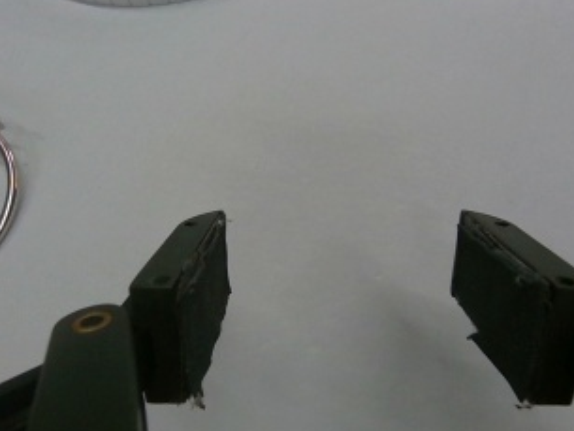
- point (475, 271) distance from lens: 3.4 inches
- point (465, 40) vs point (335, 209) nearer: Point (335, 209)
- sensor-to-point (63, 34) distance: 8.1 inches
- point (367, 10) z distance from camera: 7.9 inches
